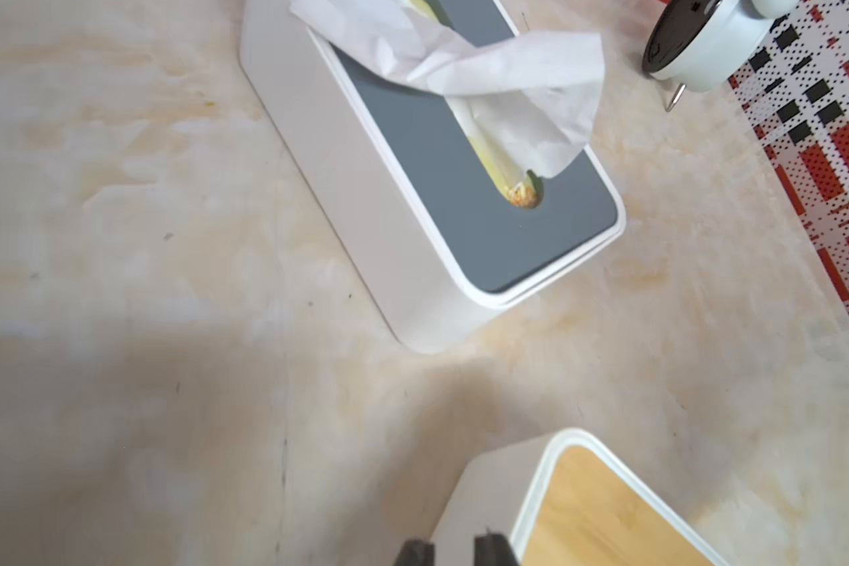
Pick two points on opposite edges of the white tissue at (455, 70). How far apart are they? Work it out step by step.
Physical size ≈ 10.9 cm
Edges: (309, 25), (595, 113)
Size in pixels = √((595 − 309)² + (113 − 25)²) = 299 px
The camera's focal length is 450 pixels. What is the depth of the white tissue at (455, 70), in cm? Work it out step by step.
Distance = focal length × physical size / size in pixels = 450 × 10.9 / 299 = 16.4 cm
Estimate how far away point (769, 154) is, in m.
0.60
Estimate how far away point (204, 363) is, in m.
0.17
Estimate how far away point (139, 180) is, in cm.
17.7
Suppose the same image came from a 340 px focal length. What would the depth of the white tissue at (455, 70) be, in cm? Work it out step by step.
Distance = focal length × physical size / size in pixels = 340 × 10.9 / 299 = 12.4 cm
